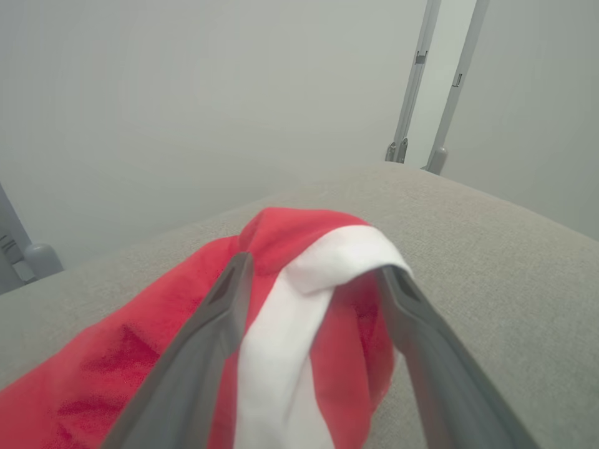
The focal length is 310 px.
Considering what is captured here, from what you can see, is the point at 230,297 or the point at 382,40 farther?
the point at 382,40

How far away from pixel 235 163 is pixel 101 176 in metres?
0.238

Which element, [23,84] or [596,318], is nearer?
[596,318]

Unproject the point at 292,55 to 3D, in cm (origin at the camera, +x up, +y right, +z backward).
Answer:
(33.4, -1.4, -59.9)

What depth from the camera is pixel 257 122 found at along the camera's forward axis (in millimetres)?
628

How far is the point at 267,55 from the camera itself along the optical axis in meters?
0.566

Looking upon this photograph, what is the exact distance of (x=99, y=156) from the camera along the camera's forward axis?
480mm

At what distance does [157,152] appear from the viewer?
1.750 feet

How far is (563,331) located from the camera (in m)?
0.252

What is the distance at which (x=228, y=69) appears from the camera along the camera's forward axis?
53.5 centimetres

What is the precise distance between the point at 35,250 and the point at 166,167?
0.232m

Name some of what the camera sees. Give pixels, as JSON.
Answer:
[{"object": "garment", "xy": [107, 368]}]

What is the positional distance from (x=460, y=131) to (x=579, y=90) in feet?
1.015

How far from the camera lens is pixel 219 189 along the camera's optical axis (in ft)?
2.147

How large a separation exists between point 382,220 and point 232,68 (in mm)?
384

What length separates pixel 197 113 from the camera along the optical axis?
0.542 meters

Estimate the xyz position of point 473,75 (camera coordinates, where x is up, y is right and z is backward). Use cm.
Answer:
(43.5, 50.6, -85.1)

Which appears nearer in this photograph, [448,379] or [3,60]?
[448,379]
